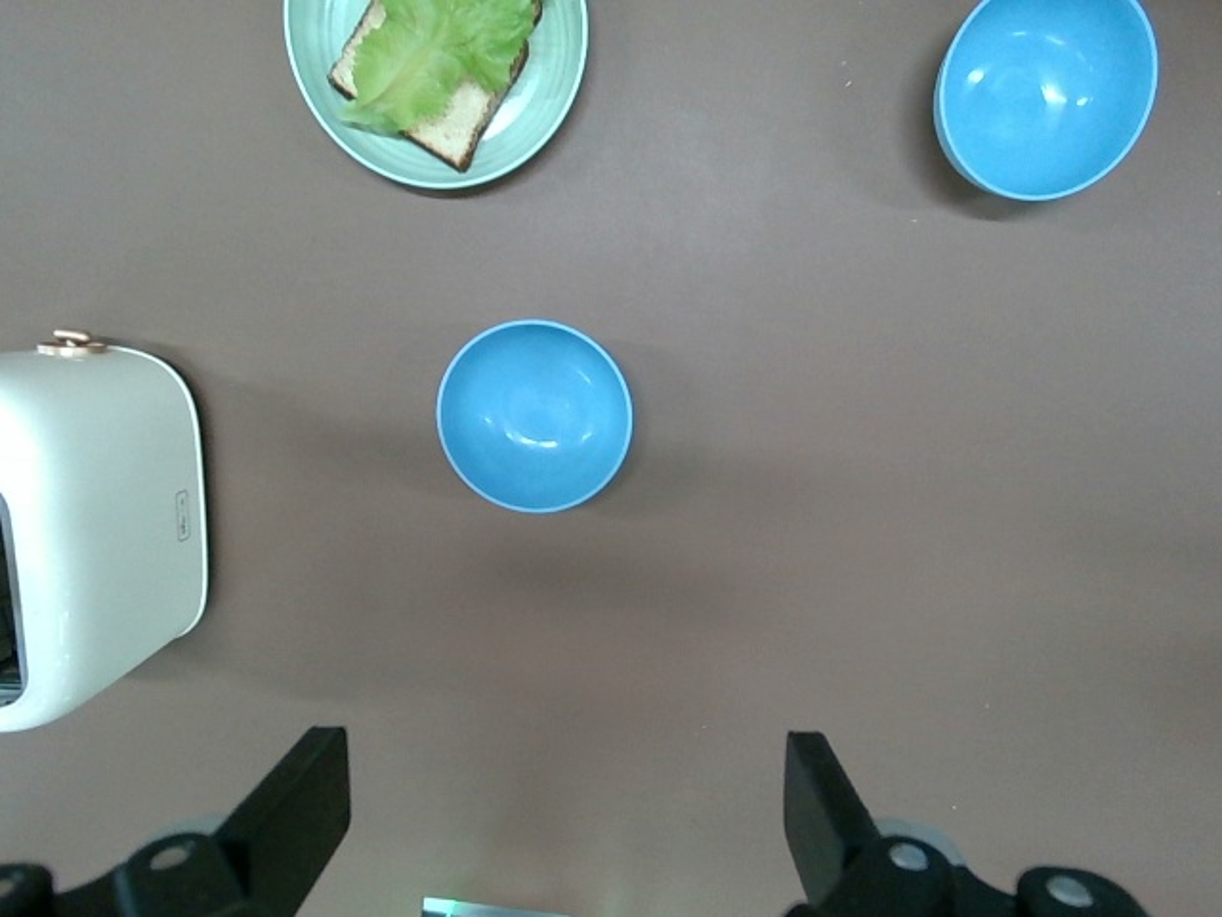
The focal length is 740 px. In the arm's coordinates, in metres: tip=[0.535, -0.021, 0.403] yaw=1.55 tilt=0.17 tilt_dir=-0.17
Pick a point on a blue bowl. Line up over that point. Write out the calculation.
Blue bowl: at (531, 400)
Where the gripper would land: (615, 420)
Offset right in the picture ≈ -0.063 m
Offset up in the picture ≈ 0.011 m
Picture right, in the arm's axes = (cos(yaw), sin(yaw)) = (cos(1.55), sin(1.55)) = (0.021, 1.000)
Picture up, in the arm's axes = (-sin(yaw), cos(yaw)) = (-1.000, 0.021)
Move = offset right × picture right + offset up × picture up = -0.063 × (0.021, 1.000) + 0.011 × (-1.000, 0.021) = (-0.012, -0.063) m
Goal = tip + move = (0.535, -0.021) + (-0.012, -0.063) = (0.523, -0.084) m
Distance to move = √((-0.012)² + (-0.063)²) = 0.064 m
Lined up already (within 0.02 m)? 0.064 ≥ 0.02, so no
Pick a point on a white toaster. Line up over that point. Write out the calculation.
White toaster: at (104, 564)
Where the gripper would land: (615, 420)
Offset right in the picture ≈ -0.321 m
Offset up in the picture ≈ -0.069 m
Picture right, in the arm's axes = (cos(yaw), sin(yaw)) = (cos(1.55), sin(1.55)) = (0.021, 1.000)
Picture up, in the arm's axes = (-sin(yaw), cos(yaw)) = (-1.000, 0.021)
Move = offset right × picture right + offset up × picture up = -0.321 × (0.021, 1.000) + (-0.069) × (-1.000, 0.021) = (0.062, -0.322) m
Goal = tip + move = (0.535, -0.021) + (0.062, -0.322) = (0.597, -0.343) m
Distance to move = √(0.062² + (-0.322)²) = 0.328 m
Lined up already (within 0.02 m)? 0.328 ≥ 0.02, so no
